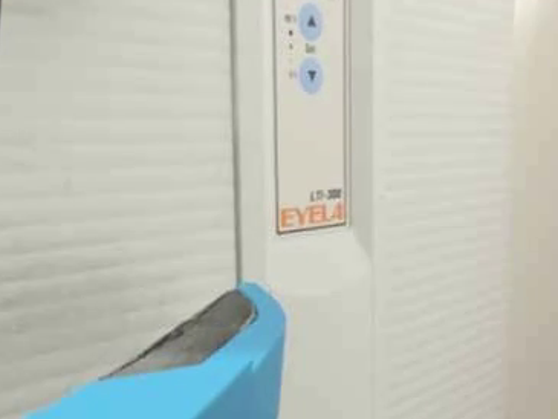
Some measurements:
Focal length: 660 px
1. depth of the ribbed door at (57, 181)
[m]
0.133
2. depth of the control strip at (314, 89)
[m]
0.176
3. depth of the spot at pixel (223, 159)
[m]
0.159
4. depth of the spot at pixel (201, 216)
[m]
0.156
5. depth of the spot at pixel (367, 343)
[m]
0.196
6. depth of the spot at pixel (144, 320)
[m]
0.148
